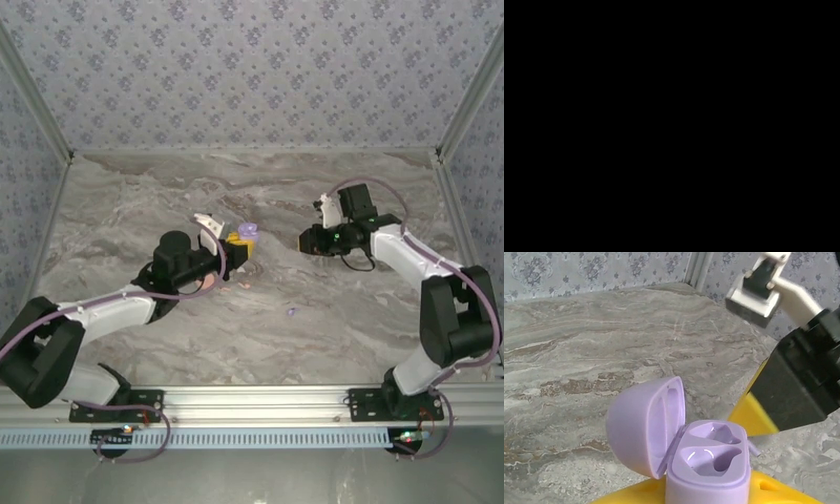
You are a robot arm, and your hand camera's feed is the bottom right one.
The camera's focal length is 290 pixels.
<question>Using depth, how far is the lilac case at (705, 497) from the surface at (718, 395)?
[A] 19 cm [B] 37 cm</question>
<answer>[B]</answer>
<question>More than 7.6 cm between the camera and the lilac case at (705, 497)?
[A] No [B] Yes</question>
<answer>[A]</answer>
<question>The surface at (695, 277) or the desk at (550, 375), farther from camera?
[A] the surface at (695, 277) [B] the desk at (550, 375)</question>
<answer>[A]</answer>
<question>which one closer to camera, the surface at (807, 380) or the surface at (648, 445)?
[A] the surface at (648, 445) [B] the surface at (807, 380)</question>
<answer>[A]</answer>
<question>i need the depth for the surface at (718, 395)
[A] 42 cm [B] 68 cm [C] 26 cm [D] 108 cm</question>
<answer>[A]</answer>
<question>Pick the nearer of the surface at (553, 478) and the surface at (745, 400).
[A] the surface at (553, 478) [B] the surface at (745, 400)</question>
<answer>[B]</answer>
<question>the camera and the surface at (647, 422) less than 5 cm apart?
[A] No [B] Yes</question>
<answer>[A]</answer>
